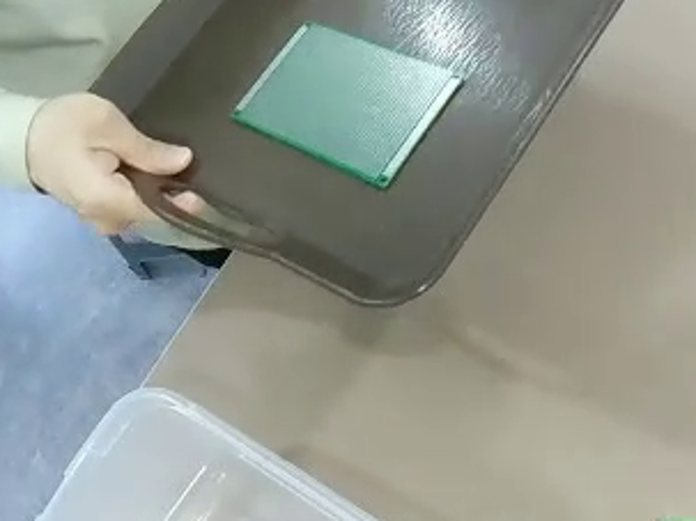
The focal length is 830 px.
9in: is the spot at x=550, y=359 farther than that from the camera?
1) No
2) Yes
2)
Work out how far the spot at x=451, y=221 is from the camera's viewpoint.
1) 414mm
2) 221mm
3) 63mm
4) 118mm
1)
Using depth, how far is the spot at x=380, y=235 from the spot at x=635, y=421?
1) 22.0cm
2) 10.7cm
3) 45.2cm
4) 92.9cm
1)
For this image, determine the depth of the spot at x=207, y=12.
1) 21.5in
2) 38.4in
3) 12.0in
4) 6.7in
1)
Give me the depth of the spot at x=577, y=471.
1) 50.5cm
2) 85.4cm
1)
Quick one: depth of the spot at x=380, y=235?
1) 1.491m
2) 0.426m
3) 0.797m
2)
